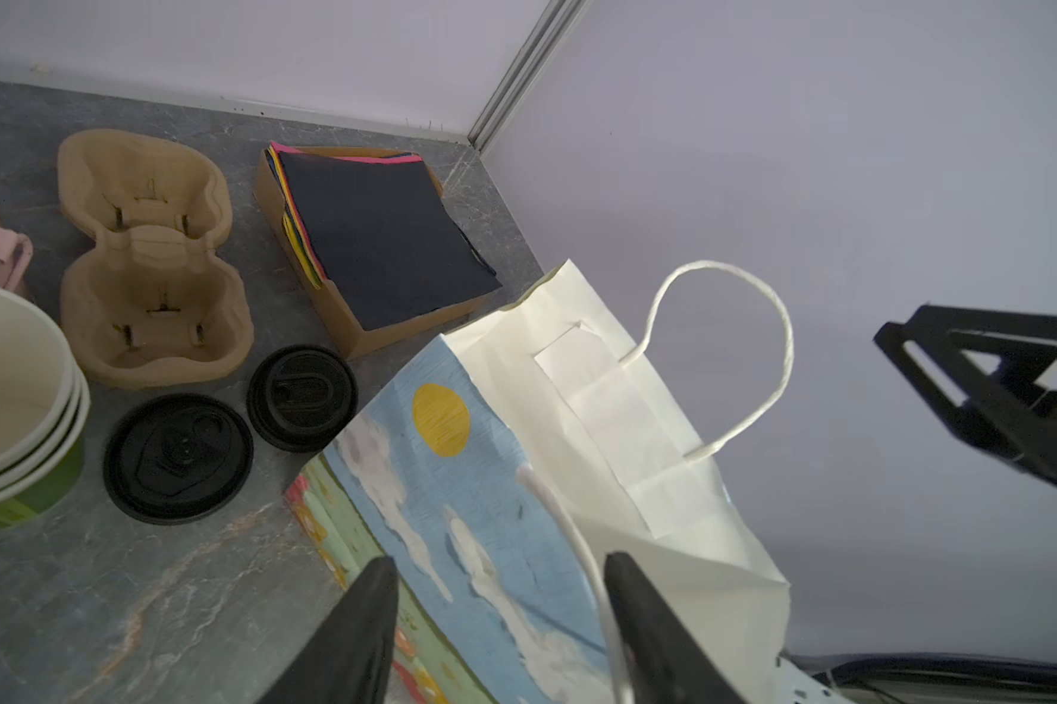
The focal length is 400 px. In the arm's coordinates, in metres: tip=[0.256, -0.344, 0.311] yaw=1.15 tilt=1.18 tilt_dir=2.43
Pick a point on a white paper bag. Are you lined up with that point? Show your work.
White paper bag: pixel (559, 370)
Where the gripper would land if lowered vertically: (260, 638)
Offset right in the picture ≈ 0.085 m
Offset up in the picture ≈ 0.116 m
Picture right, in the arm's axes = (cos(yaw), sin(yaw)) = (cos(1.15), sin(1.15)) = (0.408, 0.913)
Picture up, in the arm's axes = (-sin(yaw), cos(yaw)) = (-0.913, 0.408)
Move = offset right * picture right + offset up * picture up = 0.085 * (0.408, 0.913) + 0.116 * (-0.913, 0.408) = (-0.071, 0.125) m
Goal = tip + move = (0.256, -0.344) + (-0.071, 0.125) = (0.185, -0.219) m
Distance to move = sqrt((-0.071)^2 + 0.125^2) = 0.144 m
Lined up (within 0.02 m)? 0.144 >= 0.02, so no
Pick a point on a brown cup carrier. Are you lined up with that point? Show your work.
Brown cup carrier: pixel (154, 305)
Where the gripper would land if lowered vertically: (260, 638)
Offset right in the picture ≈ -0.144 m
Offset up in the picture ≈ 0.205 m
Picture right, in the arm's axes = (cos(yaw), sin(yaw)) = (cos(1.15), sin(1.15)) = (0.408, 0.913)
Picture up, in the arm's axes = (-sin(yaw), cos(yaw)) = (-0.913, 0.408)
Move = offset right * picture right + offset up * picture up = -0.144 * (0.408, 0.913) + 0.205 * (-0.913, 0.408) = (-0.246, -0.048) m
Goal = tip + move = (0.256, -0.344) + (-0.246, -0.048) = (0.010, -0.392) m
Distance to move = sqrt((-0.246)^2 + (-0.048)^2) = 0.251 m
Lined up (within 0.02 m)? 0.251 >= 0.02, so no
